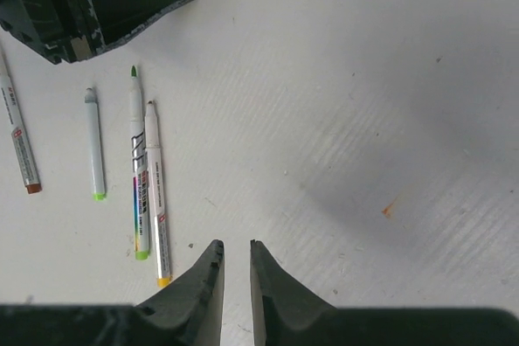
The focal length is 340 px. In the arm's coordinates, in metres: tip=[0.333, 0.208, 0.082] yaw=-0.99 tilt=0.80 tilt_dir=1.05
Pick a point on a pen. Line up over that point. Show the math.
Pen: at (18, 134)
Going straight down, the gripper lands at: (283, 218)
Offset right in the picture ≈ -0.233 m
Offset up in the picture ≈ 0.052 m
Picture right, in the arm's axes = (cos(yaw), sin(yaw)) = (cos(-0.99), sin(-0.99)) = (0.549, -0.836)
Picture up, in the arm's axes = (-sin(yaw), cos(yaw)) = (0.836, 0.549)
Move = offset right × picture right + offset up × picture up = -0.233 × (0.549, -0.836) + 0.052 × (0.836, 0.549) = (-0.084, 0.223) m
New position = tip + move = (0.333, 0.208) + (-0.084, 0.223) = (0.249, 0.431) m
Distance to move = √((-0.084)² + 0.223²) = 0.238 m
Lined up to begin with (within 0.02 m)? 0.238 ≥ 0.02, so no
